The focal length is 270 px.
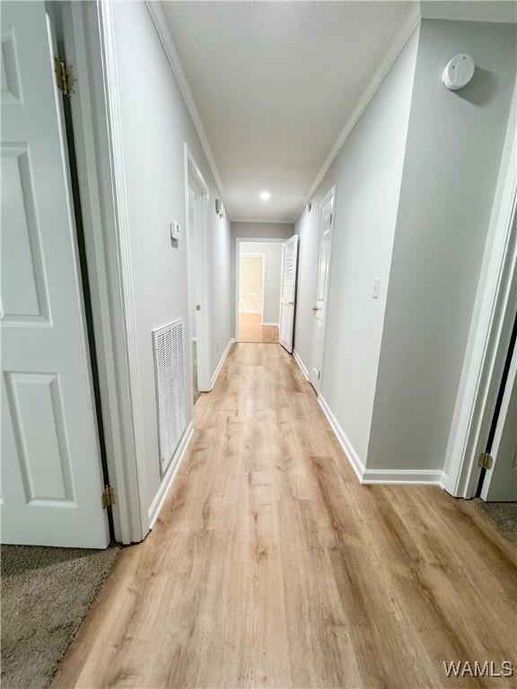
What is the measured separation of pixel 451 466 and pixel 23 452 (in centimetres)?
219

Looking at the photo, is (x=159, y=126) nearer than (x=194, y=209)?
Yes

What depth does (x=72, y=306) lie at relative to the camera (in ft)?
3.20

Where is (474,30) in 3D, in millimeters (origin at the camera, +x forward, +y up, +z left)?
(1221, 1430, -981)

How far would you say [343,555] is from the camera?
1217 mm

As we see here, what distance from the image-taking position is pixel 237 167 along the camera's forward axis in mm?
2953

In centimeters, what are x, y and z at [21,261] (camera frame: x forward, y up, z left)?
(94, 29, 83)

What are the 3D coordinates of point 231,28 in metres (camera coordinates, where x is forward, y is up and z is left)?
(1.33, 1.56, 0.14)

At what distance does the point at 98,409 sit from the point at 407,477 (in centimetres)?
179

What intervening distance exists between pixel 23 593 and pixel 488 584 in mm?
1839

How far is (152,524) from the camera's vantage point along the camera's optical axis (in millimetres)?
1336

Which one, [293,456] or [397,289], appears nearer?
[397,289]

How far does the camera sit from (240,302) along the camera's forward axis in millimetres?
9008

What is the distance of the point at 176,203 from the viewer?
1.66m

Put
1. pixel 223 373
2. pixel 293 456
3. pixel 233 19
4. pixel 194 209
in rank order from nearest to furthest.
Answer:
pixel 233 19 < pixel 293 456 < pixel 194 209 < pixel 223 373

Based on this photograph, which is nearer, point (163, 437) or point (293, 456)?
point (163, 437)

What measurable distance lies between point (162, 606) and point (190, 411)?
4.06 feet

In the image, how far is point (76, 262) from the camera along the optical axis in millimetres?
955

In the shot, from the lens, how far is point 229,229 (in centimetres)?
493

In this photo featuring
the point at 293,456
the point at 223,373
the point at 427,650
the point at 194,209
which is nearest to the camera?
the point at 427,650

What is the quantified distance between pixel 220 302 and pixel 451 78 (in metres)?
3.06

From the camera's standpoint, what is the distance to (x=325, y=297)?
2.75m

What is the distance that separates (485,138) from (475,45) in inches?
15.5
